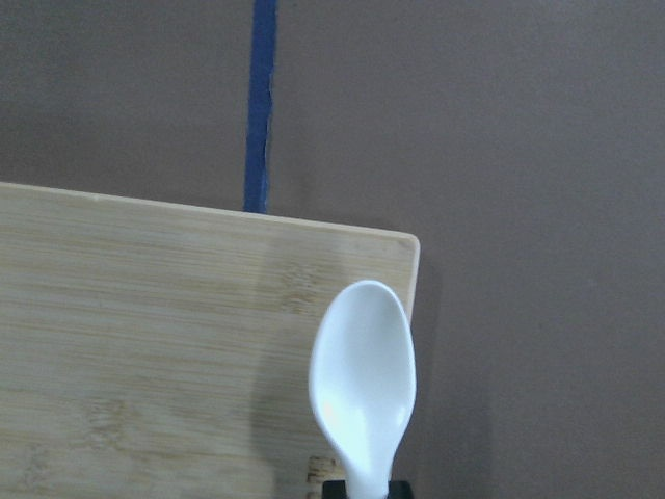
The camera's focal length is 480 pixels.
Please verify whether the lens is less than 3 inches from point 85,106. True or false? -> false
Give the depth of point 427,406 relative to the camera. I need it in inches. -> 7.4 inches
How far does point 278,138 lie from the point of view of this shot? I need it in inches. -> 7.4 inches
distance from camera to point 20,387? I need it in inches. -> 6.8 inches
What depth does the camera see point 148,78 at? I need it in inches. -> 7.3 inches
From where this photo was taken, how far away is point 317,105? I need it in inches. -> 7.4 inches
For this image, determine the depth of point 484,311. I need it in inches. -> 7.5 inches
